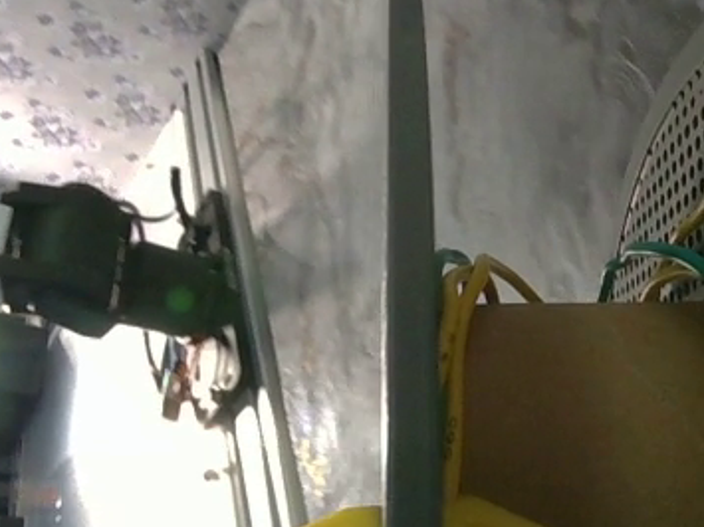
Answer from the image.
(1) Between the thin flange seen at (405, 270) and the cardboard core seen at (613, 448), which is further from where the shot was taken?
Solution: the cardboard core
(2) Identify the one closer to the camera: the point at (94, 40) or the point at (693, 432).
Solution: the point at (693, 432)
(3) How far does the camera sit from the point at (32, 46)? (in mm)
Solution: 749 millimeters
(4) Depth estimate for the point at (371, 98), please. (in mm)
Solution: 466 millimeters
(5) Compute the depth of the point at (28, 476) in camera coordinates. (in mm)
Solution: 936 millimeters
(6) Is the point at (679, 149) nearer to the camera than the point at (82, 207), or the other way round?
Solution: the point at (679, 149)
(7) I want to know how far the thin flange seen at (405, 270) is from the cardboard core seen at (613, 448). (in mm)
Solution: 64 millimeters
